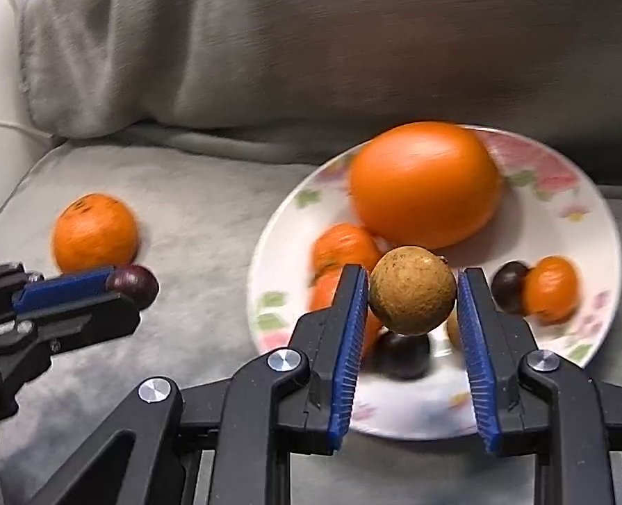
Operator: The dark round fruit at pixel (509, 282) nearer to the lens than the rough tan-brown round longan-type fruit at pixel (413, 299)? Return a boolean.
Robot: false
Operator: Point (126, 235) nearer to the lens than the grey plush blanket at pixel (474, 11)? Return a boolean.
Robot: false
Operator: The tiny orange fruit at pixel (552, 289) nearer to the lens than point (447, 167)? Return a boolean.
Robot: true
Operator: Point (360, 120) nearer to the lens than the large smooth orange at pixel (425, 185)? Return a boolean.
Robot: false
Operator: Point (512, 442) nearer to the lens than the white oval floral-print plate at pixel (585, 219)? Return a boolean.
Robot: true
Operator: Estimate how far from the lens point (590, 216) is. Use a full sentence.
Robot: The distance from the camera to point (590, 216) is 0.172 m.
